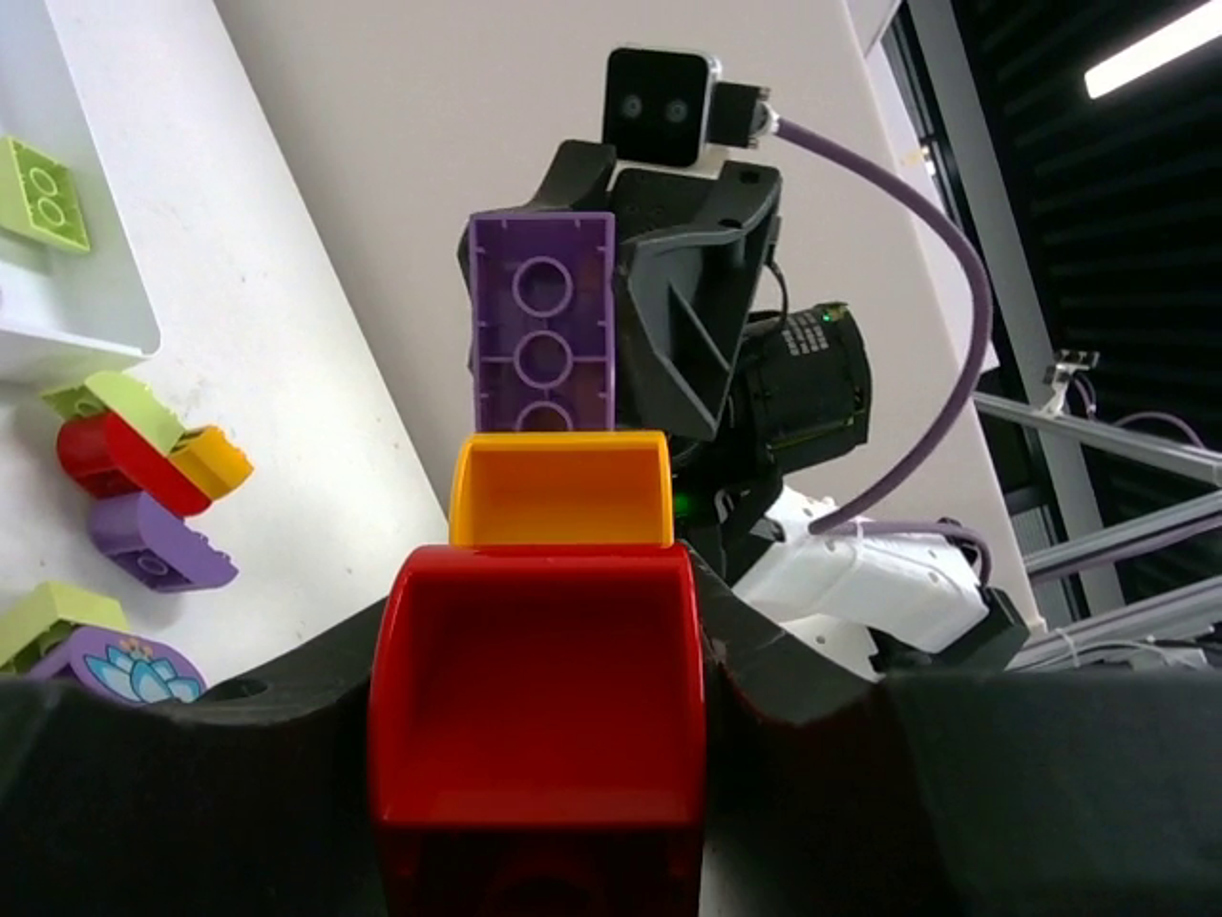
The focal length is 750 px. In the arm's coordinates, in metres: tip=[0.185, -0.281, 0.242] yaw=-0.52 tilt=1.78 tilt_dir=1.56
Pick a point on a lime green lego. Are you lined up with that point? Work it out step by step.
Lime green lego: pixel (107, 390)
Where the gripper would land if lowered straight down: left of the picture
Error right in the picture ~ -0.077 m (measured parallel to the ground, though from here the point appears right of the landing spot)
Error up in the picture ~ 0.178 m
Picture right, in the arm's axes = (cos(yaw), sin(yaw)) = (cos(-0.52), sin(-0.52)) = (0.868, -0.497)
Picture up, in the arm's axes = (-sin(yaw), cos(yaw)) = (0.497, 0.868)
Move = error right * picture right + error up * picture up = -0.077 * (0.868, -0.497) + 0.178 * (0.497, 0.868) = (0.022, 0.193) m
Target = tip + move = (0.185, -0.281) + (0.022, 0.193) = (0.207, -0.088) m
Length of the move = sqrt(0.022**2 + 0.193**2) = 0.194 m
Lined up (within 0.02 m)? 0.194 >= 0.02, so no
